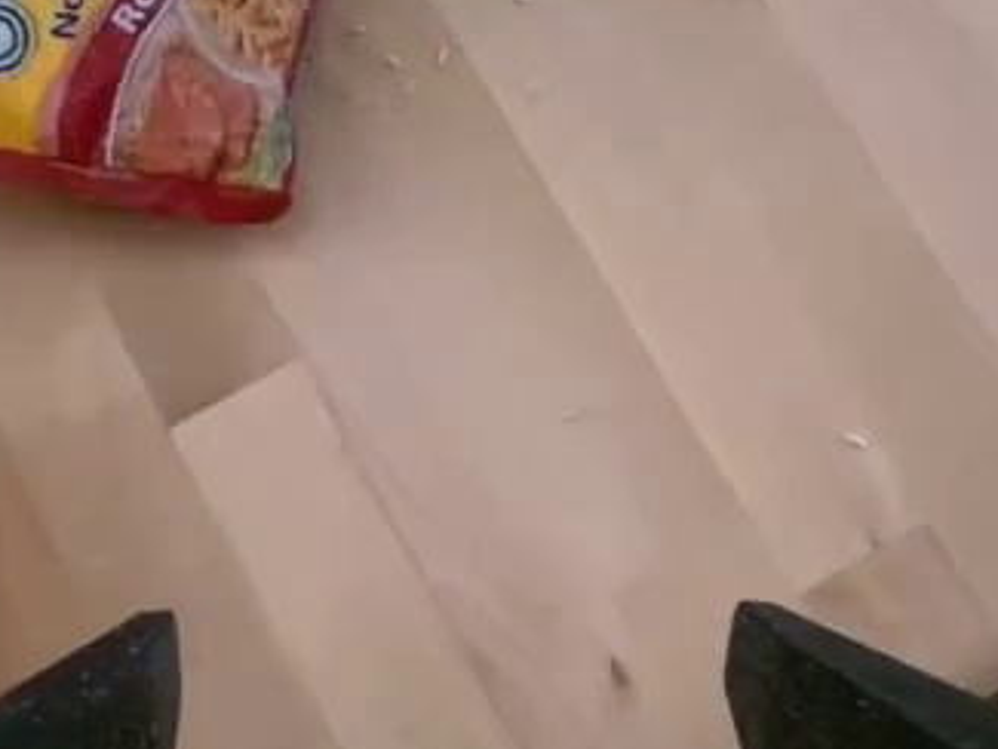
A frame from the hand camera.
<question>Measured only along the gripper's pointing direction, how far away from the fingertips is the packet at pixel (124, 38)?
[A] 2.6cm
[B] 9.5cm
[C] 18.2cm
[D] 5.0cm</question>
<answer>C</answer>
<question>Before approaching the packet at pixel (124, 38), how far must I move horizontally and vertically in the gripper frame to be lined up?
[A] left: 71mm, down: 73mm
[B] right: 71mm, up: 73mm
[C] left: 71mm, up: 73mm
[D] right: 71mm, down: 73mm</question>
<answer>C</answer>
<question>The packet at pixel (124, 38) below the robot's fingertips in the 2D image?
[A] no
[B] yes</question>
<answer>A</answer>
